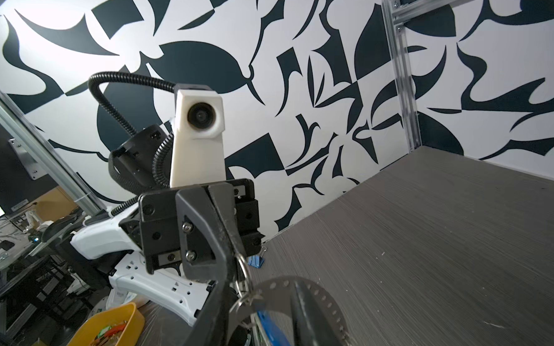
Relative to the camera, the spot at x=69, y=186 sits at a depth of 21.0 inches.
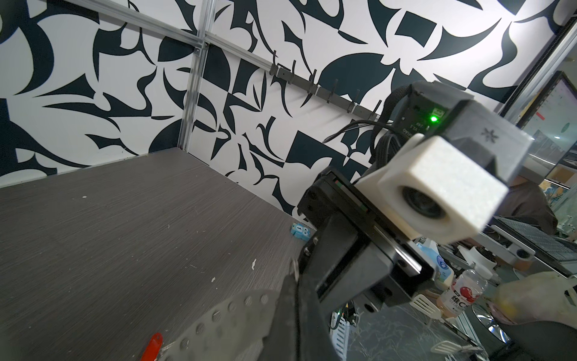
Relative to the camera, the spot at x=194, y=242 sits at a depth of 21.0 inches.
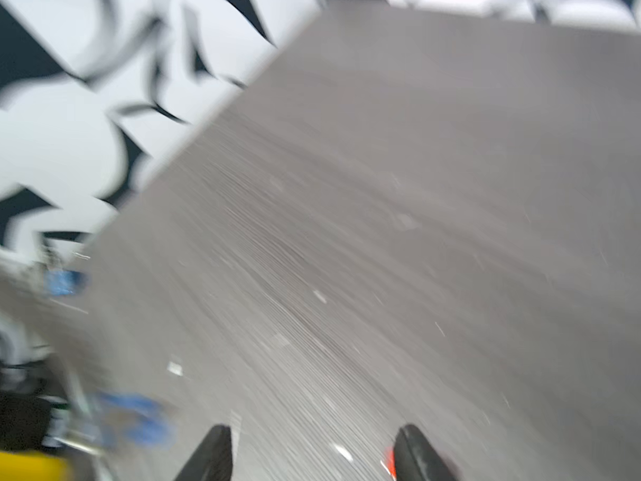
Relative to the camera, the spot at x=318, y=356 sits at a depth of 13.4 inches.
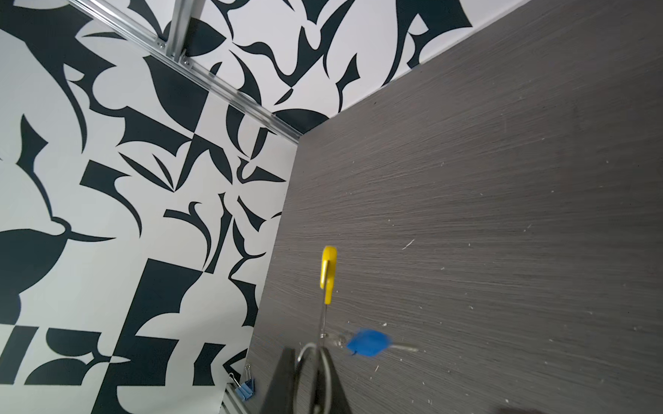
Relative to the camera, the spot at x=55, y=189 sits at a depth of 18.3 inches.
